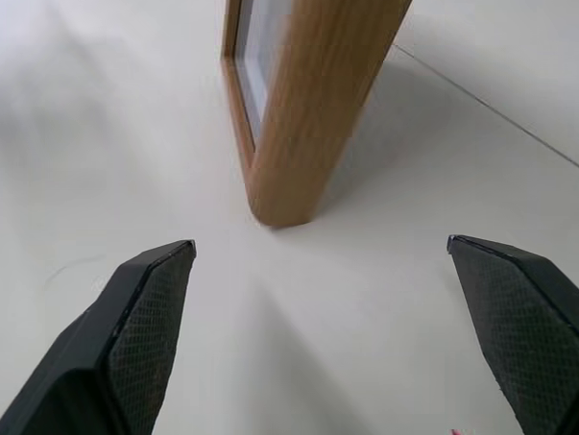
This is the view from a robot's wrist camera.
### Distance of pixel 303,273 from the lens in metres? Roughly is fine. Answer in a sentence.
I'd say 0.15 m.

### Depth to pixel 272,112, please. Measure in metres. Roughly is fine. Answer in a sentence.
It's 0.13 m away.

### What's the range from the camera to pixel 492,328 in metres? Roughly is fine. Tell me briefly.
Depth: 0.08 m.

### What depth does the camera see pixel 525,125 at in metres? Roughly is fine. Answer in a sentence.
Its depth is about 0.19 m.

